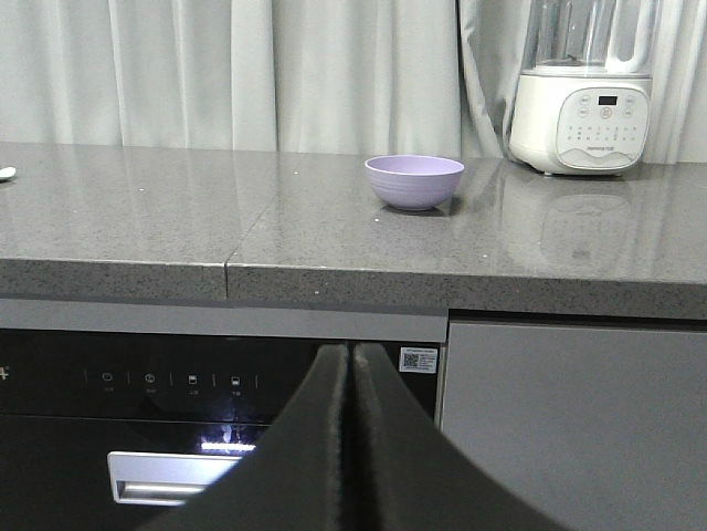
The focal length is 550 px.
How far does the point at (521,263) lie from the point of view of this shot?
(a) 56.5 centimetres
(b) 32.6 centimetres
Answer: a
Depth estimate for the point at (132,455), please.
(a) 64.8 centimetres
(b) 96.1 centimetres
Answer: a
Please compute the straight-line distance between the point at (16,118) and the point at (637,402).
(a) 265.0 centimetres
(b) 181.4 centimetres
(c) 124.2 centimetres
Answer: c
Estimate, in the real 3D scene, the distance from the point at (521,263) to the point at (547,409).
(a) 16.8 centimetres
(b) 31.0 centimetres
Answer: a
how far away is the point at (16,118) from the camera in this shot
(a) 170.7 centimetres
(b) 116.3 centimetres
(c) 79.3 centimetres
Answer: b
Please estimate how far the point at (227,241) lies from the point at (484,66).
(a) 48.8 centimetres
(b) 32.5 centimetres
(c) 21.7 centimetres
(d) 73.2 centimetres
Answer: d
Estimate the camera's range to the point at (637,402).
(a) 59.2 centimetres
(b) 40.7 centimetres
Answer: a
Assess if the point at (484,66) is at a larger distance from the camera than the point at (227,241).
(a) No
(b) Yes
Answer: b
